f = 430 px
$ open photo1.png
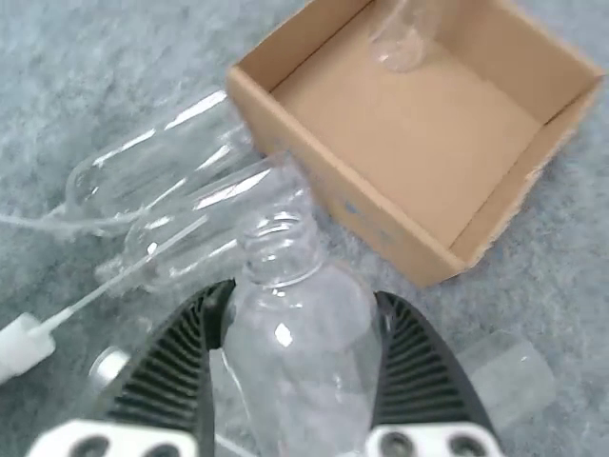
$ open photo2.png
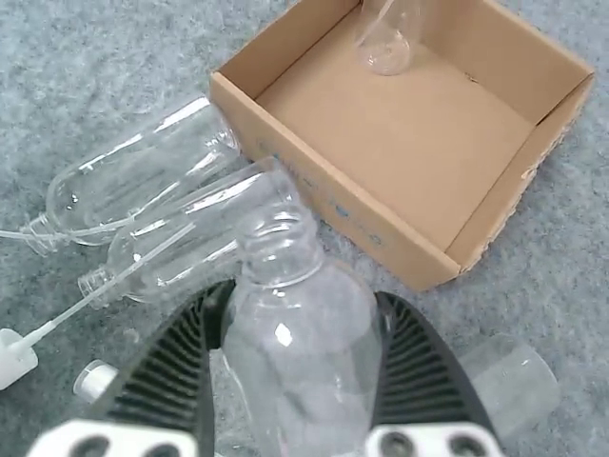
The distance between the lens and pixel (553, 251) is 10.4 inches.
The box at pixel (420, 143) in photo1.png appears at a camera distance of 11.3 inches.
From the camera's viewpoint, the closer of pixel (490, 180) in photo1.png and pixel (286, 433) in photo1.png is pixel (286, 433) in photo1.png.
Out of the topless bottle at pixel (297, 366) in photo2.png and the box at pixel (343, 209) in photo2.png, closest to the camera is the topless bottle.
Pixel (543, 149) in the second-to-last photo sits 9.8 inches from the camera.
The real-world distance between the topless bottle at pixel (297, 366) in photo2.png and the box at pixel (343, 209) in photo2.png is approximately 4.6 inches.
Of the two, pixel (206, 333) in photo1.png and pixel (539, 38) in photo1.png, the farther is pixel (539, 38) in photo1.png.
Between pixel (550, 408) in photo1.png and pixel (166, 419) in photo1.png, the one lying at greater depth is pixel (550, 408) in photo1.png.
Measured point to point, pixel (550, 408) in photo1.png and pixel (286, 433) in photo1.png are 7.3 inches apart.
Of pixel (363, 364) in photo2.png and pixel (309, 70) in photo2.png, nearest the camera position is pixel (363, 364) in photo2.png.
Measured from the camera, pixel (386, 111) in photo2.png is 11.4 inches away.
